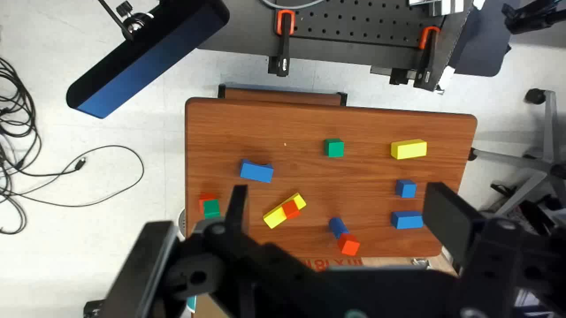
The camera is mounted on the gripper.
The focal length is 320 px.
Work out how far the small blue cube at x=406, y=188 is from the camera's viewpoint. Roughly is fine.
693mm.
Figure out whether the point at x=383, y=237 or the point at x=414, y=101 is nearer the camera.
The point at x=383, y=237.
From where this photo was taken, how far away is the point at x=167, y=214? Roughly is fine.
1515mm.
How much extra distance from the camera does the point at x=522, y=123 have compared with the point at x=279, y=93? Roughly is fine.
243mm.
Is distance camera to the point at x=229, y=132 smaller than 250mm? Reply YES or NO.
NO.
